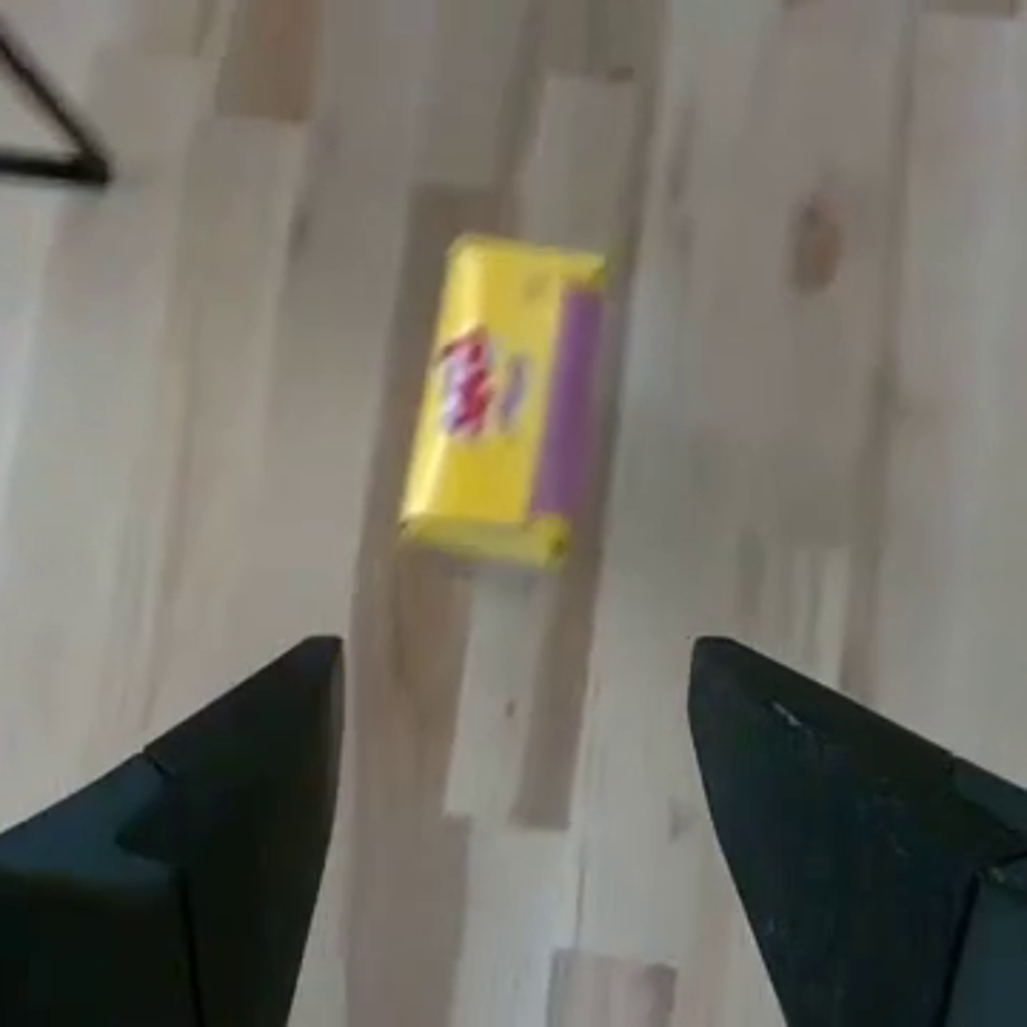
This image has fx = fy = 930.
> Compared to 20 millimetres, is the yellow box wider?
yes
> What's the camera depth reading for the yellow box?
211 millimetres
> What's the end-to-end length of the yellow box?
74 millimetres
